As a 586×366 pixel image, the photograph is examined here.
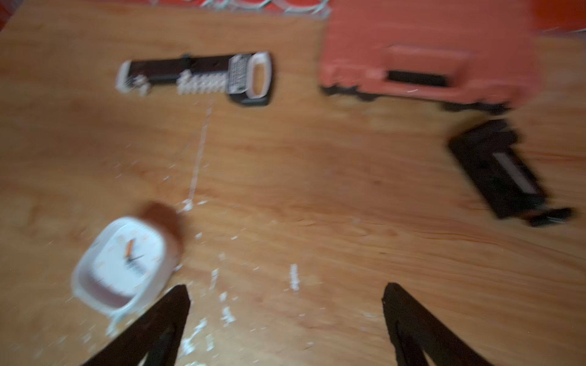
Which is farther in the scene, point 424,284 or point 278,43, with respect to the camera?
point 278,43

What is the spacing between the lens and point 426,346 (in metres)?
0.069

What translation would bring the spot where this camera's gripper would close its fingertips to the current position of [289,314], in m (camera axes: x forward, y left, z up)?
(0.154, -0.002, -0.103)

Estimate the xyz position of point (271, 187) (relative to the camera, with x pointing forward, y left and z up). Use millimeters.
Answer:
(300, 22, -11)

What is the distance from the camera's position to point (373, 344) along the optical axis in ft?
0.765

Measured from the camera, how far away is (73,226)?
30.9 centimetres

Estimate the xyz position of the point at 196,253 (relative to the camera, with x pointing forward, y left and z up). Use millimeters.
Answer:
(281, 124, -95)

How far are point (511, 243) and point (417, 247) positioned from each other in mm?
110

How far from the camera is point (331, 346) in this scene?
0.775 feet

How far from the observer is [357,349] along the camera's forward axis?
0.233 meters

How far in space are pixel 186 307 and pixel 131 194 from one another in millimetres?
296

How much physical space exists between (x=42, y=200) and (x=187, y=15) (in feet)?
1.328

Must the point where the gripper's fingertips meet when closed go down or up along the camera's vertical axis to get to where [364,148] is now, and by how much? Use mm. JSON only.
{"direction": "up", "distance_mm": 93}

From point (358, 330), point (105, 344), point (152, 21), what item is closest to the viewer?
point (358, 330)

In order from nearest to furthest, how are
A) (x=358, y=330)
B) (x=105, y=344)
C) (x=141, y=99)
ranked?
(x=358, y=330) → (x=105, y=344) → (x=141, y=99)

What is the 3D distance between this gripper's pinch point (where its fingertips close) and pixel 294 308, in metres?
0.184

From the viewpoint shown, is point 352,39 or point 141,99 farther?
point 141,99

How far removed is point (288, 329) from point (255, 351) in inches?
1.73

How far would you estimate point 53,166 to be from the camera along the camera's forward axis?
343 mm

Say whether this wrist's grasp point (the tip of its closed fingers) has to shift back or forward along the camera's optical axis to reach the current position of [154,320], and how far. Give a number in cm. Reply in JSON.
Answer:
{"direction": "back", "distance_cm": 2.2}

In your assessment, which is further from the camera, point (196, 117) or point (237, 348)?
point (196, 117)

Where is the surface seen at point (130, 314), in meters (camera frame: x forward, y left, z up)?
(0.266, 0.203, -0.164)

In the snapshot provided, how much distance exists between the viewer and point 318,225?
0.277 m

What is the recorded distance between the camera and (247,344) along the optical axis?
9.62 inches

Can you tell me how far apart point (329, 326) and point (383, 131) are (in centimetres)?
25.6

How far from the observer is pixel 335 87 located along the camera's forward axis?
317 mm

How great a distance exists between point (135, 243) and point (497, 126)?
0.515 meters
